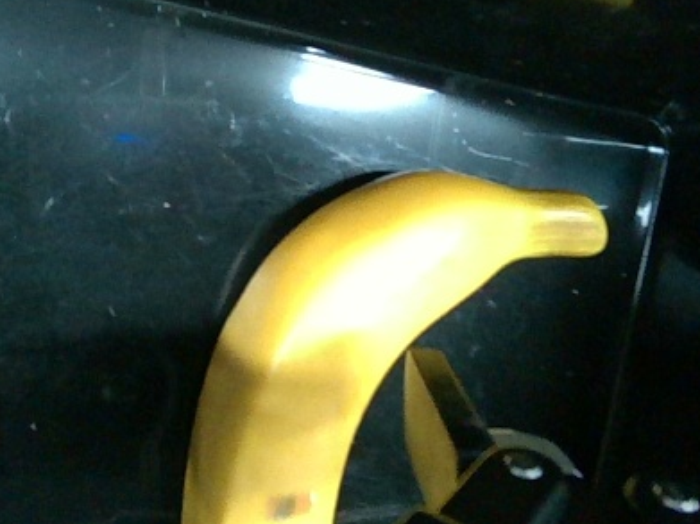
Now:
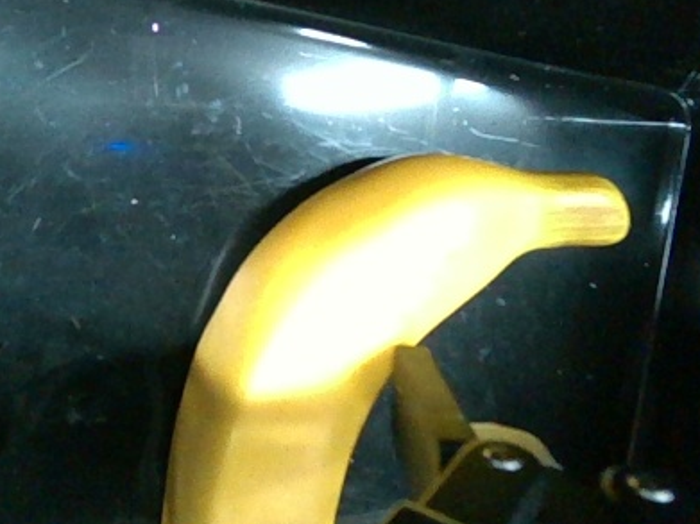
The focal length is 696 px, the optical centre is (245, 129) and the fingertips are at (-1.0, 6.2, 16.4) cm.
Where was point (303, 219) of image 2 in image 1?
[317, 227]
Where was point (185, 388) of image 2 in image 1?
[207, 376]
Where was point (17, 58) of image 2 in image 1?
[66, 74]
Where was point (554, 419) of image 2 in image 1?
[539, 414]
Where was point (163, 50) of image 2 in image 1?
[195, 70]
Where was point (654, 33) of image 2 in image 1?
[633, 71]
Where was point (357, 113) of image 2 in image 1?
[367, 131]
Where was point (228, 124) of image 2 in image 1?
[252, 138]
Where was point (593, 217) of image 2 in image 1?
[575, 231]
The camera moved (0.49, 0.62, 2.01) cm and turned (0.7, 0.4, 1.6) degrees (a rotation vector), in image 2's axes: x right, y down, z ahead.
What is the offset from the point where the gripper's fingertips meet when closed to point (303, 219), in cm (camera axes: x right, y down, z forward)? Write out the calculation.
Same point in image 1: (317, 227)
Lens distortion: small
With the camera's turn undone = (317, 227) rotated by (-0.7, -0.4, -1.6) degrees = (315, 234)
Shift in y = 234 - 219 = 15 px
Pixels from centre = 234 - 129 = 105 px
Depth = (focal length * move down - pixels from centre * move ahead) / shift = (696 * 0.62 - 105 * 2.01) / 15 = (431.52 - 211.05) / 15 = 220.47 / 15 = 14.7 cm
Right of the camera = (x - centre x) * depth / focal length = (303 - 245) * 14.7 / 696 = 1.2 cm
Down from the camera = (y - centre y) * depth / focal length = (219 - 129) * 14.7 / 696 = 1.9 cm
From the fingertips = (right, down, depth) - fingertips = (1.2, 1.9, 14.7) - (-1.0, 6.2, 16.4) = (2.2, -4.3, -1.7) cm
Between the fingers? no
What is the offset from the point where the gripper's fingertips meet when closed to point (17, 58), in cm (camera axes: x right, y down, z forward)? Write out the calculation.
Same point in image 1: (66, 74)
Lens distortion: small
With the camera's turn undone = (66, 74) rotated by (-0.7, -0.4, -1.6) degrees = (60, 88)
Shift in x = 60 - 17 = 43 px
Pixels from centre = 60 - 245 = -185 px
Depth = (focal length * move right - pixels from centre * move ahead) / shift = (696 * 0.49 - (-185) * 2.01) / 43 = (341.04 - (-371.85)) / 43 = 712.89 / 43 = 16.6 cm
Right of the camera = (x - centre x) * depth / focal length = (17 - 245) * 16.6 / 696 = -5.4 cm
Down from the camera = (y - centre y) * depth / focal length = (58 - 129) * 16.6 / 696 = -1.7 cm
From the fingertips = (right, down, depth) - fingertips = (-5.4, -1.7, 16.6) - (-1.0, 6.2, 16.4) = (-4.4, -7.9, 0.2) cm
Between the fingers? no
